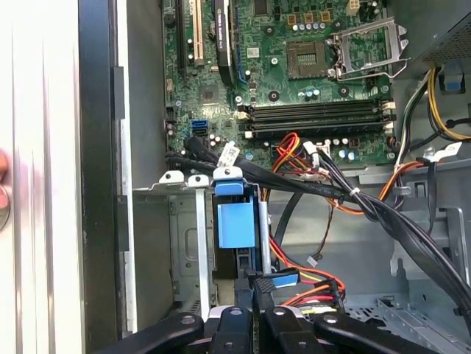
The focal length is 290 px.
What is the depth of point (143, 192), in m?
0.186
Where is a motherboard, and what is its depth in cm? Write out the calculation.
Location: (251, 68)
Opposite edges: (165, 84), (389, 84)
Size in the image = 389 - 165 = 224 px
Physical size ≈ 24.1 cm
Depth = focal length × physical size / size in the image = 290 × 24.1 / 224 = 31.2 cm
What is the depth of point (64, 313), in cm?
33.9
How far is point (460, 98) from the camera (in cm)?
31.4
